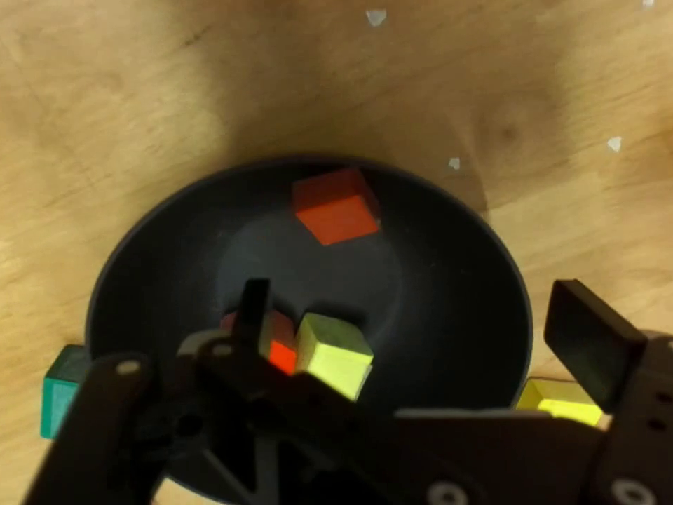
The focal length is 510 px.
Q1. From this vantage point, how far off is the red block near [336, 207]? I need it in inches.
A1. 7.9 in

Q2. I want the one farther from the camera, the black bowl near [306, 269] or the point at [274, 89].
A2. The black bowl near [306, 269]

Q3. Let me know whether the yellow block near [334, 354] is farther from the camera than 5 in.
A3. Yes

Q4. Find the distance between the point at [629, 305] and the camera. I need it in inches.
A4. 10.9 in

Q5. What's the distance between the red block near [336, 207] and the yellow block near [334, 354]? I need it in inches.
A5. 2.8 in

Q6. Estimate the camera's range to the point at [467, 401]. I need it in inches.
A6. 9.1 in

